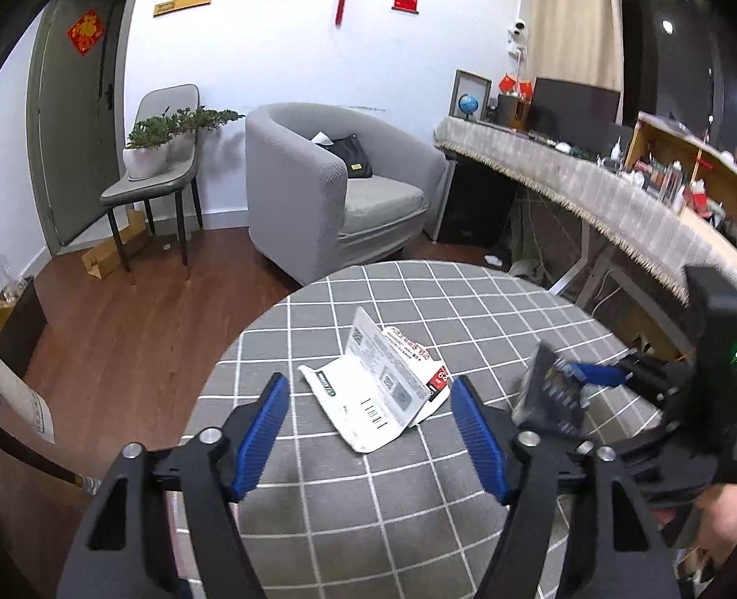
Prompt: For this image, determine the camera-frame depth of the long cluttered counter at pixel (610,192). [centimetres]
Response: 59.9 cm

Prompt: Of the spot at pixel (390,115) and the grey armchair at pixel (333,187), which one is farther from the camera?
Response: The spot at pixel (390,115)

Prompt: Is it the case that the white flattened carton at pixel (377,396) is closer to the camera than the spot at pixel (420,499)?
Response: No

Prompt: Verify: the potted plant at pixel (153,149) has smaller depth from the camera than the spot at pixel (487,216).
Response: Yes

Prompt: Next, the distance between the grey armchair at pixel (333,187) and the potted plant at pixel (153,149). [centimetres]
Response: 81.5 cm

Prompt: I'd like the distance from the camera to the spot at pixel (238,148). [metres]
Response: 1.211 m

